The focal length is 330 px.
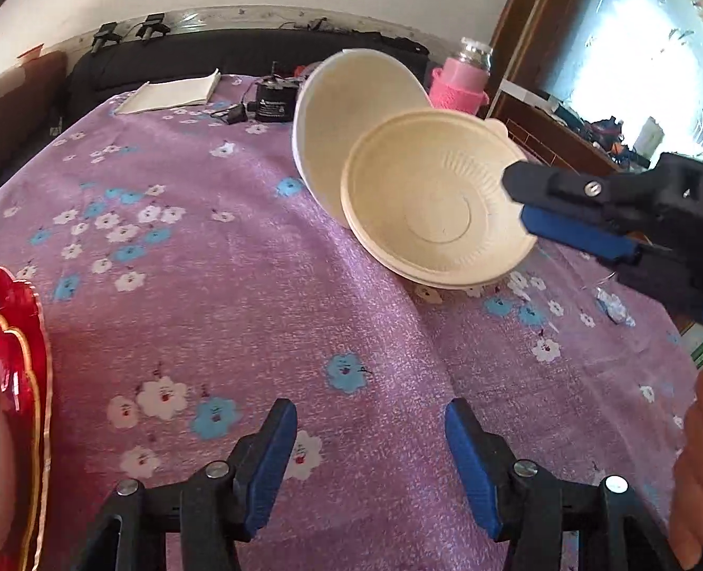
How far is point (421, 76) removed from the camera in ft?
4.454

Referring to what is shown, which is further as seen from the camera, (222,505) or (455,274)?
(455,274)

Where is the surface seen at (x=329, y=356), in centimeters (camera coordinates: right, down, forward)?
(-1.2, 3.8, 17.1)

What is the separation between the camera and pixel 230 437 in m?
0.127

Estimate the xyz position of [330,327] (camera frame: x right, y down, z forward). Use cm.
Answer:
(-1.2, 2.4, 18.4)

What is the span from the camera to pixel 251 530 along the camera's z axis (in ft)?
0.189

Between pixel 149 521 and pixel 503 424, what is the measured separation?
177mm

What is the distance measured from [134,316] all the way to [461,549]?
20.7 cm

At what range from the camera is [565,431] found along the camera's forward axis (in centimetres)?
16.0

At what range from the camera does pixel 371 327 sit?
18.7 cm

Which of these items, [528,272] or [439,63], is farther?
[439,63]

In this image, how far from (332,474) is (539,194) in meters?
0.144

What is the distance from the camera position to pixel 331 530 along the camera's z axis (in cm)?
10.4

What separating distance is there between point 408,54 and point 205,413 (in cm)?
172.8

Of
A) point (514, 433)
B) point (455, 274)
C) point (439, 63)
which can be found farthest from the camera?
point (439, 63)

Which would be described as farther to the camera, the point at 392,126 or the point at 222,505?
the point at 392,126

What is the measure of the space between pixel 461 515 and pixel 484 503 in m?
0.069

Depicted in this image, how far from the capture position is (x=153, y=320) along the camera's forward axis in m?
0.161

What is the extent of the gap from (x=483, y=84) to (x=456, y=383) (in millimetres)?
441

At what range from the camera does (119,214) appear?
217mm

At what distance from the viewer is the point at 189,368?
5.78 inches

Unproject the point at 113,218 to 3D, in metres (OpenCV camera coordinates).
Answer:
(-0.198, -0.062, 0.213)

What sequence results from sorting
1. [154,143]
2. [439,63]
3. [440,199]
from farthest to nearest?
[439,63], [154,143], [440,199]
